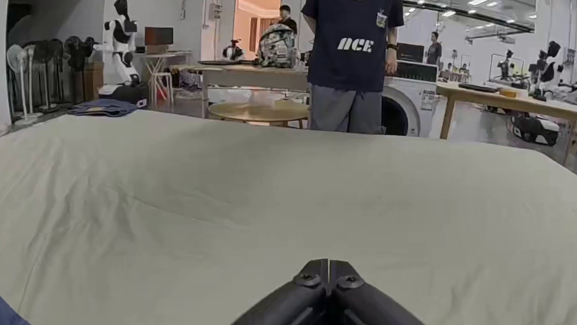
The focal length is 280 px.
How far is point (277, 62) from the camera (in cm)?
165.4
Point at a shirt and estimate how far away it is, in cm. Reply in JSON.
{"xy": [352, 3], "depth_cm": 121.1}
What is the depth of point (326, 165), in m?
0.70
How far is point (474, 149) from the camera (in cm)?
92.8
